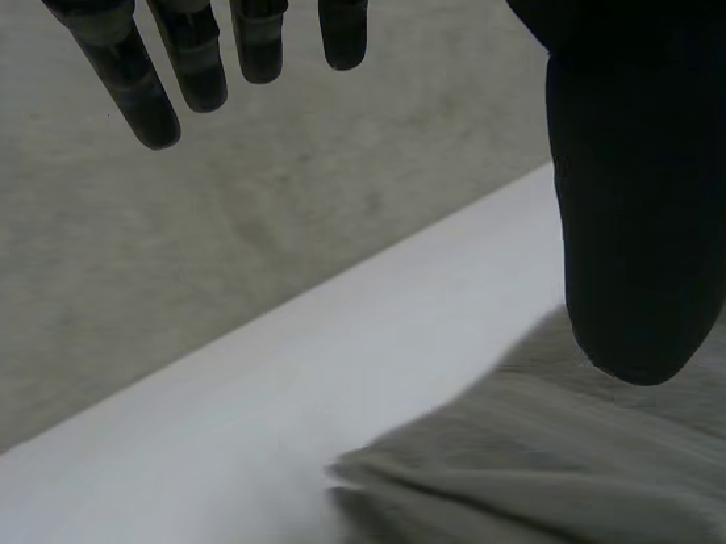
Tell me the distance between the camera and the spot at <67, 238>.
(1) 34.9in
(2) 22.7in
(2)

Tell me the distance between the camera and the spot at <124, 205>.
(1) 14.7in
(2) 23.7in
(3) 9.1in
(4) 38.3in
(2)

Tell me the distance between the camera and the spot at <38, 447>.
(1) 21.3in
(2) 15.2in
(1)

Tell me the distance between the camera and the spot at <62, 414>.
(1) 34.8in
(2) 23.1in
(2)

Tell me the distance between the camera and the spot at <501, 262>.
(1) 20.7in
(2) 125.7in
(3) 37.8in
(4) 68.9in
(1)

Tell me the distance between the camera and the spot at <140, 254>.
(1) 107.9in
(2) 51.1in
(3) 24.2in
(3)

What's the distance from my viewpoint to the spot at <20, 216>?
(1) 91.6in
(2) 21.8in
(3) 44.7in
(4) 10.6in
(2)

